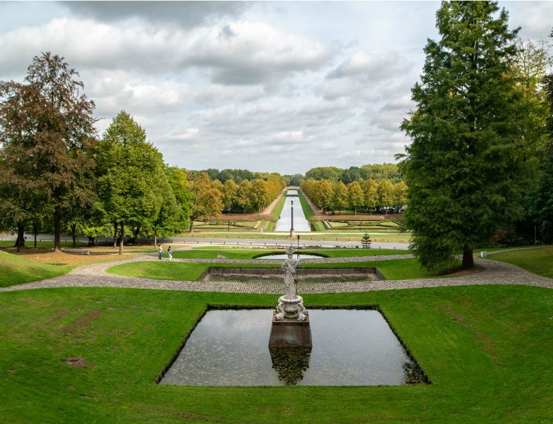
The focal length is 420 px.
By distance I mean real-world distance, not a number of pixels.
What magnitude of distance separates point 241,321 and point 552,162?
28.2 metres

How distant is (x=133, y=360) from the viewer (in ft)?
49.1

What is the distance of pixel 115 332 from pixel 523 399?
571 inches

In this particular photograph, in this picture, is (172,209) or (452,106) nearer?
(452,106)

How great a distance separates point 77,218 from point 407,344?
32924 mm

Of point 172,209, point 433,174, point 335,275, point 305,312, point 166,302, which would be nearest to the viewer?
point 305,312

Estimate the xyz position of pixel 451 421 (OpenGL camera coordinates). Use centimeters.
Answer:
(445, -532, -1063)

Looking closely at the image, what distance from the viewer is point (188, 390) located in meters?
12.8

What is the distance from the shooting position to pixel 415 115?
28672 mm

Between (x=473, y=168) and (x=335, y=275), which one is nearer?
(x=473, y=168)

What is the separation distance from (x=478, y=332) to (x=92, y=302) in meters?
17.3

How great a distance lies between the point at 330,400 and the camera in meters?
12.1

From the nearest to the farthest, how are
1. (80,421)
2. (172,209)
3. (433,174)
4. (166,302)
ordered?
1. (80,421)
2. (166,302)
3. (433,174)
4. (172,209)

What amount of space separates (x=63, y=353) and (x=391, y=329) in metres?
13.3

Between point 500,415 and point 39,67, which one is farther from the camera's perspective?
point 39,67

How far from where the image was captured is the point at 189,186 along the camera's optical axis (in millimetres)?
67812

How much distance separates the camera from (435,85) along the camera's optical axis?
26.0 metres

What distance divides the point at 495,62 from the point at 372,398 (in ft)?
71.2

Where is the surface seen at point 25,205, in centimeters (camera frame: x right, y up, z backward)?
(-2076, 58, -3453)

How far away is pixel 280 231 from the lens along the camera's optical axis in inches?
2869

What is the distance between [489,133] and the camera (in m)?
23.8

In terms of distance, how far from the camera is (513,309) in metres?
18.5

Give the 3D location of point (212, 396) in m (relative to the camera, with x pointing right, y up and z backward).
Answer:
(-1.88, -5.45, -12.35)
